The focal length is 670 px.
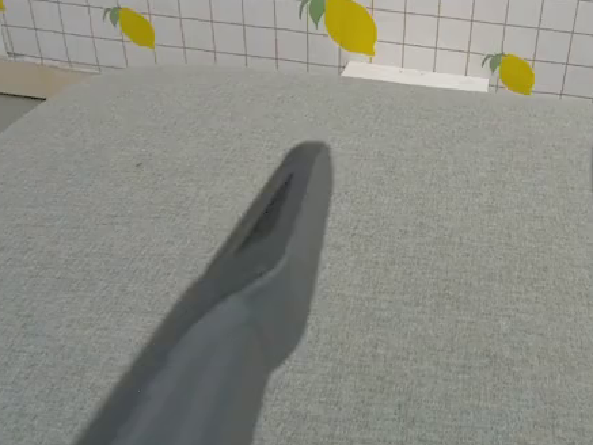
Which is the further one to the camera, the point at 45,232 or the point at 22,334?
the point at 45,232

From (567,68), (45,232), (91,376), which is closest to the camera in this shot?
(91,376)

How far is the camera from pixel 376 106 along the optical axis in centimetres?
45.7

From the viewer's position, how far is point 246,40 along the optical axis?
1.05m

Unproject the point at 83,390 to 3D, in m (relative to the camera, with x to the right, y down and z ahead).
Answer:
(-0.079, 0.062, 0.286)

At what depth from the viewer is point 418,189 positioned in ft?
1.22

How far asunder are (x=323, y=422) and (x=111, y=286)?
0.12 m

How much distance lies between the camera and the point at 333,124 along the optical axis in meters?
0.44

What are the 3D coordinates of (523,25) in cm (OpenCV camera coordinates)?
(32.6, -28.6, 90.8)

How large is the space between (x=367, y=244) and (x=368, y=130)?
11.8 centimetres

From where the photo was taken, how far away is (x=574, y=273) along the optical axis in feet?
1.01

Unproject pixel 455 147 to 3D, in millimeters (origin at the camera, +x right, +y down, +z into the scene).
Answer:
(98, -46, 407)

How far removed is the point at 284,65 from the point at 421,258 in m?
0.79

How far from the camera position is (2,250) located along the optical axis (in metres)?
0.36

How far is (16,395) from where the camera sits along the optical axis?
0.29m

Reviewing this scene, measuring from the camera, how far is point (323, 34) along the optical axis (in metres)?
1.01

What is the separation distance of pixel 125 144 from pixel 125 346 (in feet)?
0.56

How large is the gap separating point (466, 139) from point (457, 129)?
0.042ft

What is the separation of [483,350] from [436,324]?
0.078ft

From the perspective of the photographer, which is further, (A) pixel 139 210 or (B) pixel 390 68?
(B) pixel 390 68

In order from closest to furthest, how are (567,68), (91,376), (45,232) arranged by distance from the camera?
(91,376)
(45,232)
(567,68)

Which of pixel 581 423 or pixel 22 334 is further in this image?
pixel 22 334

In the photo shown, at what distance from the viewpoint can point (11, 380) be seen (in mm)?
294
